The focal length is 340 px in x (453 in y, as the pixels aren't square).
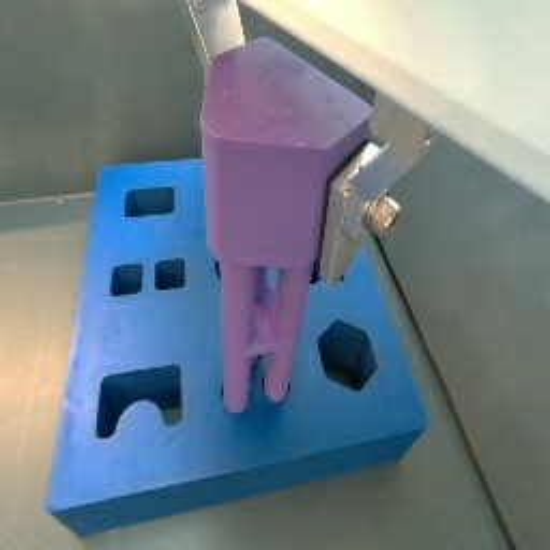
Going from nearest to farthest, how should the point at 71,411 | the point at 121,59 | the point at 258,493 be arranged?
the point at 71,411
the point at 258,493
the point at 121,59

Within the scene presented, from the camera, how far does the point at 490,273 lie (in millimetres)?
276

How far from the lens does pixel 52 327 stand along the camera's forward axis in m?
0.29

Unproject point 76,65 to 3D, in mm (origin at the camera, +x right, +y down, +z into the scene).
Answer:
(-185, -151, 318)

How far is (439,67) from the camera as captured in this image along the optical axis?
6.5 cm

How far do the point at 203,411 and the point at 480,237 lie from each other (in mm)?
255

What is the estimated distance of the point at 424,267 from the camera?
319 mm

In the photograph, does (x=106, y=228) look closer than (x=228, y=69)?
No

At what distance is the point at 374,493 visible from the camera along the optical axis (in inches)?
9.44

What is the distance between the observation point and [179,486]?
191mm

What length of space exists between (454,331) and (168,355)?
0.23m

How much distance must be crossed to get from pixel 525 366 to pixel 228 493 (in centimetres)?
22.4

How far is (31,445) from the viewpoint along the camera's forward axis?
0.24 metres

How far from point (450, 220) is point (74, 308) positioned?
1.148 feet

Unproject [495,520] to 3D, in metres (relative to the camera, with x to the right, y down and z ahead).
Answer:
(0.161, 0.131, 0.236)

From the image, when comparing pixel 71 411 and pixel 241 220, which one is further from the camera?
pixel 71 411

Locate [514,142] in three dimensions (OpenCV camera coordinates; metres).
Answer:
(0.045, -0.018, 0.061)

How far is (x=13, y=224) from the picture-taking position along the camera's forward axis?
0.34 m

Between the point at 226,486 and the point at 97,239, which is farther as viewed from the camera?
the point at 97,239

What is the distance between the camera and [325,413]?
214mm

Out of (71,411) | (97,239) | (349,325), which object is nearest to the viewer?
(71,411)

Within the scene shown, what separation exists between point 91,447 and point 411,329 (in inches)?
10.58

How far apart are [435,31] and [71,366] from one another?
236mm
